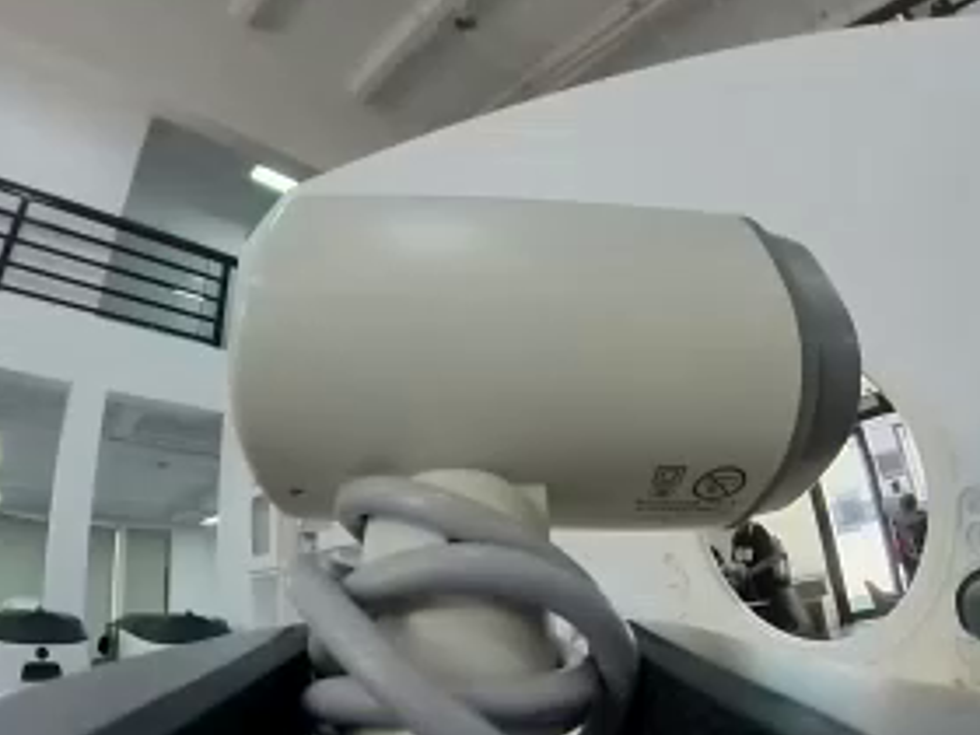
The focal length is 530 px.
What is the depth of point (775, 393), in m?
0.08
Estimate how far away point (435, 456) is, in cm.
8.2
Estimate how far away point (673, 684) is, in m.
0.07
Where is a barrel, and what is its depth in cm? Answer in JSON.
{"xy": [533, 348], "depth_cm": 7.8}
